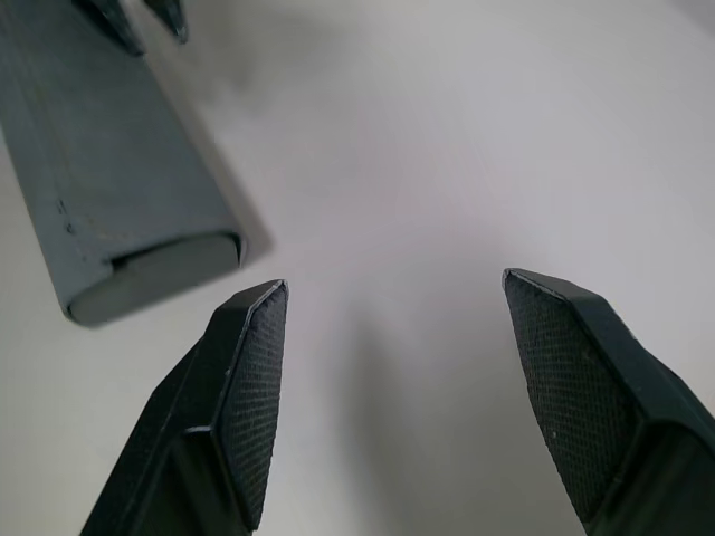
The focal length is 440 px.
**Question:** So how far away from us is the case @ (x=123, y=202) in this picture? Give it in cm. Roughly is fine. Number only.
**Answer:** 15

**Question:** distance camera the spot at pixel (x=55, y=61)
Give it in cm. Roughly is fine. Number only.
**Answer:** 18

**Question:** what is distance between the case @ (x=123, y=202) and the spot at pixel (x=55, y=61)
Give it in cm. Roughly is fine. Number only.
**Answer:** 8

**Question:** For my depth test, please say which of the spot at pixel (x=575, y=418) and the spot at pixel (x=112, y=145) is the farther object.
**Answer:** spot at pixel (x=112, y=145)

**Question:** How much distance separates the camera from the spot at pixel (x=222, y=359)? Give it in cm. Roughly is fine. Number only.
**Answer:** 7

